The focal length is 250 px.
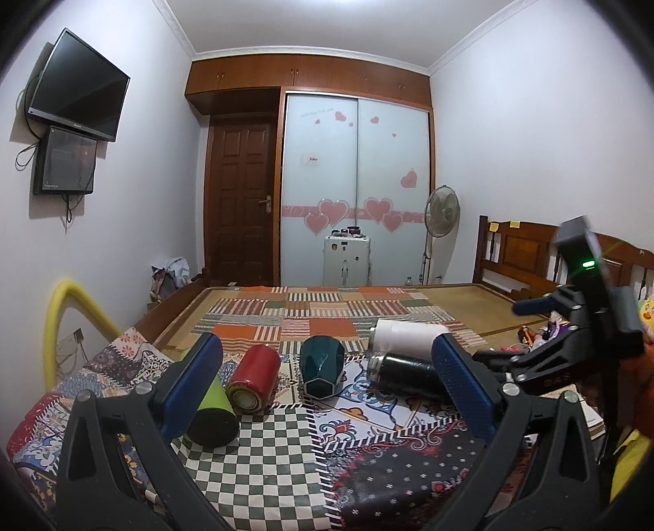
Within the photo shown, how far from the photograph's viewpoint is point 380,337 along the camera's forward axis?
39.5 centimetres

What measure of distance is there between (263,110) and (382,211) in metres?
1.816

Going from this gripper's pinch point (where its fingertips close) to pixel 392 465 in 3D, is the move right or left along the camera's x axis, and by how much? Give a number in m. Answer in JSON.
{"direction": "right", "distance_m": 0.072}

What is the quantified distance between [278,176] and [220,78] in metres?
1.269

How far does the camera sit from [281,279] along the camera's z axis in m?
2.355

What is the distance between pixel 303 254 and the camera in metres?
2.340

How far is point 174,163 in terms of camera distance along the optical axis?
1948 millimetres

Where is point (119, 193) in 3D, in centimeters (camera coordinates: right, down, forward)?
(-133.8, -45.1, 115.4)

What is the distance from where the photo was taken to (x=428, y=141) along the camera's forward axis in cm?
224.9

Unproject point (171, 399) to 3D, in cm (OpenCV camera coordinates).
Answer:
(-5.2, 4.5, 6.3)

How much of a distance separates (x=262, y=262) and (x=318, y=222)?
37.92 inches

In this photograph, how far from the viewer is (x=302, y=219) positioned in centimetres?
228.1

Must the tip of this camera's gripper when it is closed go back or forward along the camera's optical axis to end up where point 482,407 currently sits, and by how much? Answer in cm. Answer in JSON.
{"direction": "back", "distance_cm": 6.9}

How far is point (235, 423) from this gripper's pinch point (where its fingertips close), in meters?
0.205

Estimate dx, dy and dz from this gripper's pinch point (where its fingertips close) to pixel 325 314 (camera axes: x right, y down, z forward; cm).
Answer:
(-0.5, 19.8, 99.9)

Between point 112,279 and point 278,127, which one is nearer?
point 112,279

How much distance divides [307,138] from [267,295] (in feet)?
5.121

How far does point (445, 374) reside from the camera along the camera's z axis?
93mm

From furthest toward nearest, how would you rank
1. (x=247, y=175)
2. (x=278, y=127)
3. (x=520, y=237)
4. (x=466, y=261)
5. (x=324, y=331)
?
(x=247, y=175) > (x=278, y=127) > (x=466, y=261) > (x=520, y=237) > (x=324, y=331)

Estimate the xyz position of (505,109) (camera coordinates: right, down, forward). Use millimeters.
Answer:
(1256, -1091, 1183)

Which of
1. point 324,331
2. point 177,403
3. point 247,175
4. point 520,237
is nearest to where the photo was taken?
point 177,403

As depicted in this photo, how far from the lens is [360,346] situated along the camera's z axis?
85.2 centimetres

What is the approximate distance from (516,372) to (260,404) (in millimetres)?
288

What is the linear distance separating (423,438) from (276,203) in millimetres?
2158

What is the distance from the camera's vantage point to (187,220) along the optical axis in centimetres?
240.5

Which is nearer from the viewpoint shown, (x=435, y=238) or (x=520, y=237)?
(x=520, y=237)

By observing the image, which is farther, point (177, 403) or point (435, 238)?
point (435, 238)
